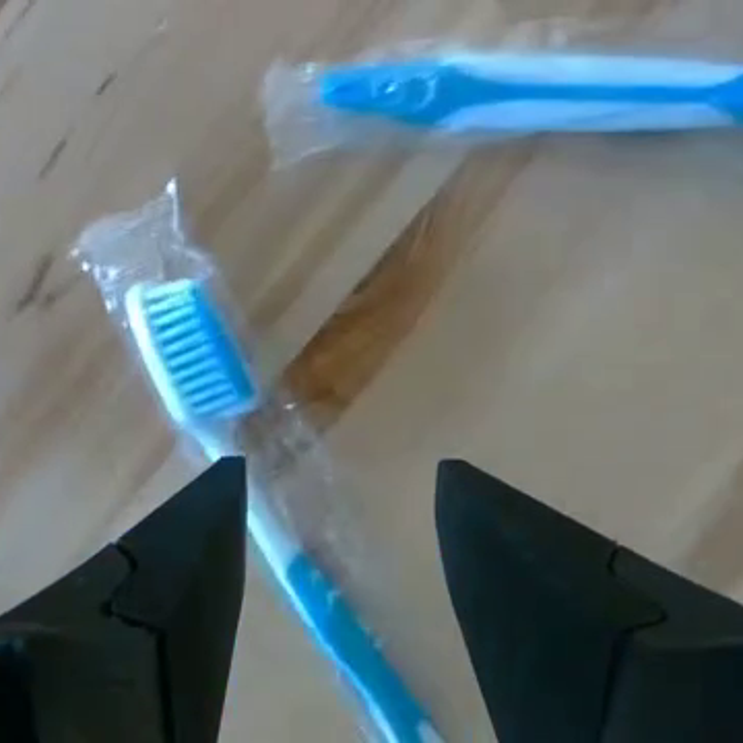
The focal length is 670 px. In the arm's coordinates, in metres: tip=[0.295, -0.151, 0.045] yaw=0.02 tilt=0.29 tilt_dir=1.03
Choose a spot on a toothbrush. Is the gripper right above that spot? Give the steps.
Toothbrush: pixel (461, 93)
Going straight down, the gripper lands at: (296, 448)
Gap right in the picture ≈ 0.030 m
Gap up in the picture ≈ 0.072 m
Picture right, in the arm's axes = (cos(yaw), sin(yaw)) = (cos(0.02), sin(0.02)) = (1.000, 0.020)
Picture up, in the arm's axes = (-sin(yaw), cos(yaw)) = (-0.020, 1.000)
Move = gap right × picture right + gap up × picture up = 0.030 × (1.000, 0.020) + 0.072 × (-0.020, 1.000) = (0.029, 0.073) m
Goal = tip + move = (0.295, -0.151) + (0.029, 0.073) = (0.324, -0.078) m
Distance to move = √(0.029² + 0.073²) = 0.079 m
Lined up (within 0.02 m)? 0.079 ≥ 0.02, so no
